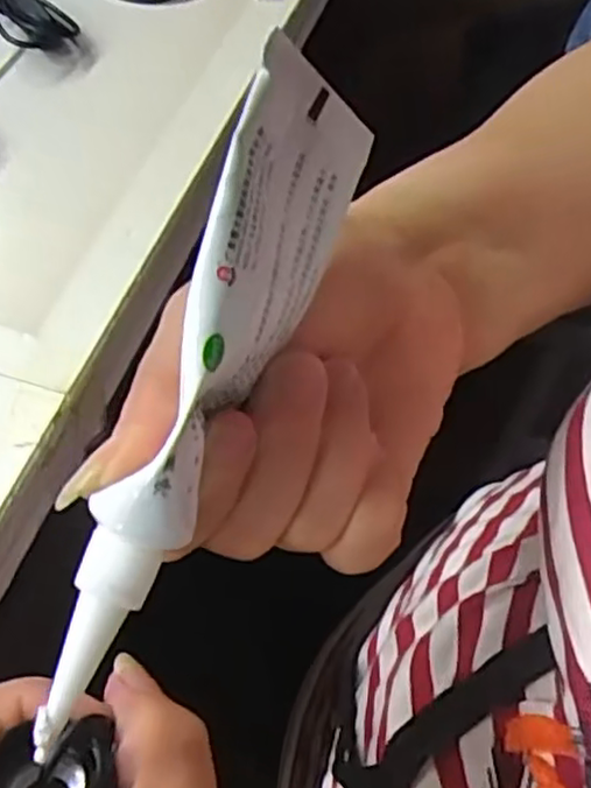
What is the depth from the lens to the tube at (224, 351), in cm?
16.1
